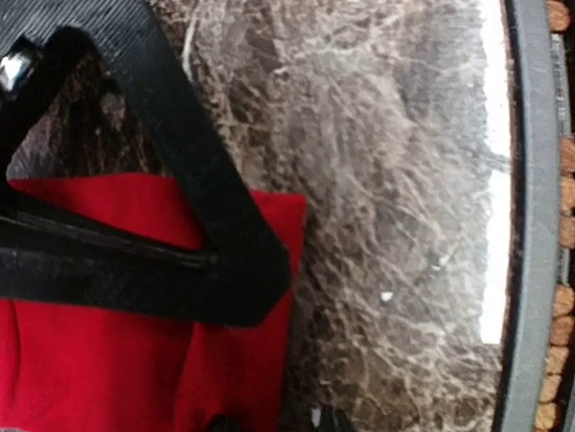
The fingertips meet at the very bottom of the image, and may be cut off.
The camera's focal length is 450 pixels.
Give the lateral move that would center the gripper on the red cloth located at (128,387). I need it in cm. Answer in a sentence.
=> The TCP must translate sideways to align with the red cloth located at (128,387), by 3.8 cm left.
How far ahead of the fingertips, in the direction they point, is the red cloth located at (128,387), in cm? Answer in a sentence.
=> The remaining forward travel before the fingers are even with the red cloth located at (128,387) is 1.3 cm.
